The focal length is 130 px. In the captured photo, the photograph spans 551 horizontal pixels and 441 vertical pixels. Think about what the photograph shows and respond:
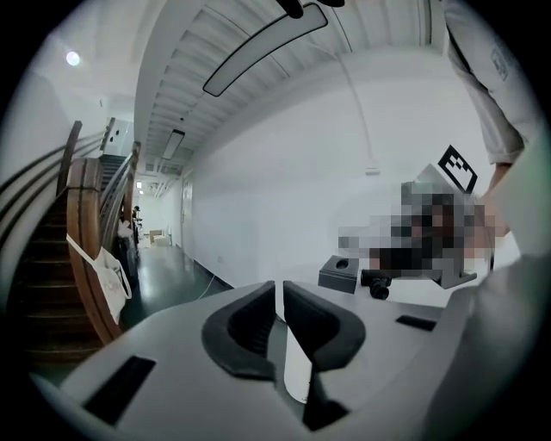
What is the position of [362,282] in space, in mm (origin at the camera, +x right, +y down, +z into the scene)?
(342, 255, 433)

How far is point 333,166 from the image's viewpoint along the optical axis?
2.630 feet

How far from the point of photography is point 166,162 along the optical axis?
2.64m

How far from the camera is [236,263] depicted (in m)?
1.46

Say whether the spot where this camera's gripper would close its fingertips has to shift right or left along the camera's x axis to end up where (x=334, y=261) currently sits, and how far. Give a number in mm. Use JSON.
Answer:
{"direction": "right", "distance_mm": 224}

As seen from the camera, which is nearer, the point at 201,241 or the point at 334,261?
the point at 334,261

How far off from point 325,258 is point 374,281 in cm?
46.0

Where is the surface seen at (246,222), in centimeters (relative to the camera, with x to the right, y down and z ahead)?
(-31.0, 4.6, 133.4)

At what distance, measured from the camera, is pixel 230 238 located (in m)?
1.53

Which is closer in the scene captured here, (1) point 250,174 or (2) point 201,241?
(1) point 250,174

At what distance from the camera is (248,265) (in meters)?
1.33

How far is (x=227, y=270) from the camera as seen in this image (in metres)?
1.59

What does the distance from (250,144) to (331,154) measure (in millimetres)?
938

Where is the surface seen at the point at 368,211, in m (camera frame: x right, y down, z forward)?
(0.551, -0.041, 0.678)

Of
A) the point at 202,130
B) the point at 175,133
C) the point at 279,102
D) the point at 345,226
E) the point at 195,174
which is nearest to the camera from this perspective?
the point at 345,226

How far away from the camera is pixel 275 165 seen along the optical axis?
109.9 cm

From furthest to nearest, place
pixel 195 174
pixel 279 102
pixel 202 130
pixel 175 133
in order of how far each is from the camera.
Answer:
pixel 195 174, pixel 202 130, pixel 175 133, pixel 279 102

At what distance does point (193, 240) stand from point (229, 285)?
1.48 meters

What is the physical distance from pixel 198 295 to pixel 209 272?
1.949 feet

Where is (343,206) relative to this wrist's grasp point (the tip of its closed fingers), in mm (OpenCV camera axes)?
(421, -130, 659)

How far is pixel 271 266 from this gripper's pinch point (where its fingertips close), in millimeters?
1090

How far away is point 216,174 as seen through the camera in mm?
1779

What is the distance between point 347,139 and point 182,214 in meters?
3.77

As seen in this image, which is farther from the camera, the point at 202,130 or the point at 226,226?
the point at 202,130

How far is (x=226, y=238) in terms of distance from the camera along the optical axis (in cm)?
157.9

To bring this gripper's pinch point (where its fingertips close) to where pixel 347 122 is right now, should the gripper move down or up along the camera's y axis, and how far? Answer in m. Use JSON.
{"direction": "up", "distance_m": 0.722}

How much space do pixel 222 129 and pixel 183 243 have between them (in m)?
2.86
